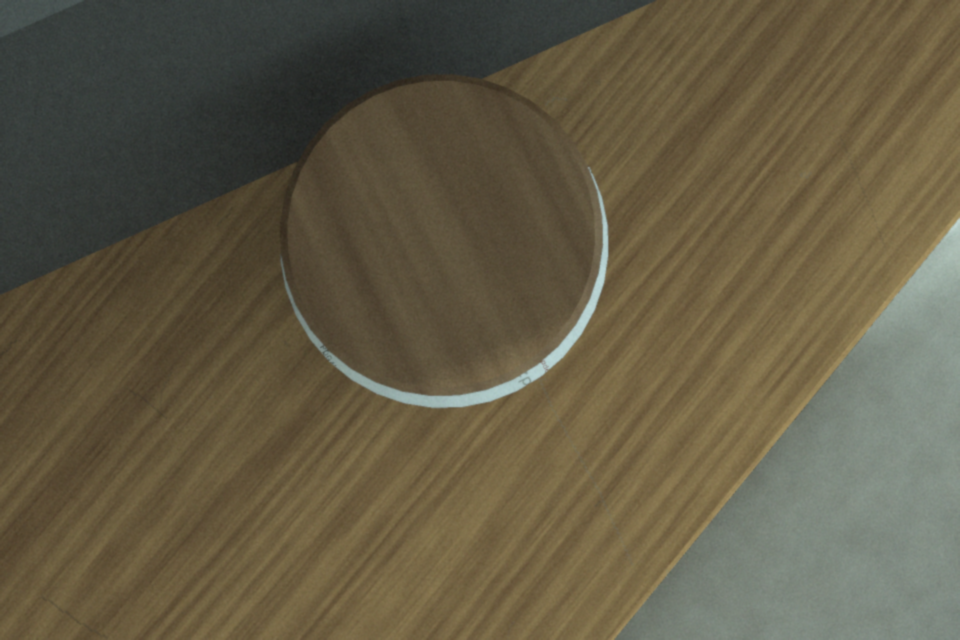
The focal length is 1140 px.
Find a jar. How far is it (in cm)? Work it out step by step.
Position in the image: (443, 241)
Edges: (444, 74), (444, 406)
Size in the image = 406 - 74 = 332 px
True size ≈ 7.6 cm
Depth = focal length * true size / size in the image = 1140 * 7.6 / 332 = 26.1 cm
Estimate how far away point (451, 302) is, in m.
0.250
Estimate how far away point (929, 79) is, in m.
0.363
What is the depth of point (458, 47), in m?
0.316
